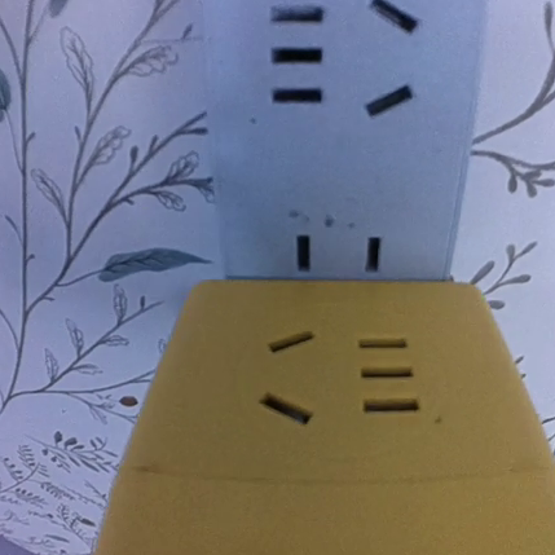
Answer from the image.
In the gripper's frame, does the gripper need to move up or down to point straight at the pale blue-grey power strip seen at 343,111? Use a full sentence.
In the gripper's frame, the vertical direction toward the pale blue-grey power strip seen at 343,111 is up.
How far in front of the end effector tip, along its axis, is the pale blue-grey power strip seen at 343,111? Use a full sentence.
The gripper's remaining advance to be level with the pale blue-grey power strip seen at 343,111 is 0.7 cm.
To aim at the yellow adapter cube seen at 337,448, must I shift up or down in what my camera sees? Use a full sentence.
To be aimed dead at the yellow adapter cube seen at 337,448, I should move in my camera view up.
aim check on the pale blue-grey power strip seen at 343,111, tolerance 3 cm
no
